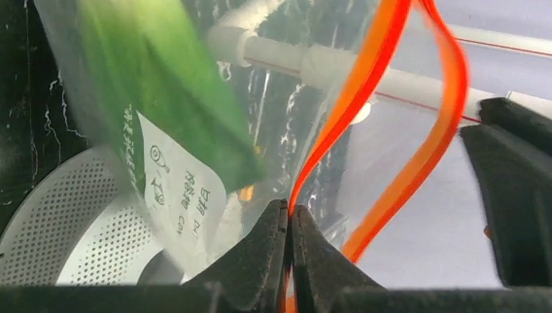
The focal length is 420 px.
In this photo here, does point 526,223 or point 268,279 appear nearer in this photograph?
point 268,279

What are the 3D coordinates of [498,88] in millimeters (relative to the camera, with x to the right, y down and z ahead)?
(379, -115, 696)

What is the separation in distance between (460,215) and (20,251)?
2.346ft

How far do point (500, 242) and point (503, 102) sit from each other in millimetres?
63

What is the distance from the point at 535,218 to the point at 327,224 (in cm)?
70.6

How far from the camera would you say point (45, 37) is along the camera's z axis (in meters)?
0.275

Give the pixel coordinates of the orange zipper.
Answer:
(383, 39)

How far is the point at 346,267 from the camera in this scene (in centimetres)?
8.5

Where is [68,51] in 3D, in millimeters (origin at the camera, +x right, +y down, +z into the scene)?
(-131, -67, 270)

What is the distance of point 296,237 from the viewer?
104 millimetres

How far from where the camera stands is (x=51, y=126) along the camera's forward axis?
29.7cm

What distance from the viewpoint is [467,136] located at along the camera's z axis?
17.4 cm

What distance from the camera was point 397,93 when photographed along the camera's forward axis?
0.977ft

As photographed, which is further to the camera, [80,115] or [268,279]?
[80,115]

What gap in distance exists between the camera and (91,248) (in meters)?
0.273

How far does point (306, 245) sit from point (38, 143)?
10.23 inches

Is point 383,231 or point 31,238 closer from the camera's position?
point 31,238

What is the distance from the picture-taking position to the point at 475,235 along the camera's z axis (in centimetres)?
77.2
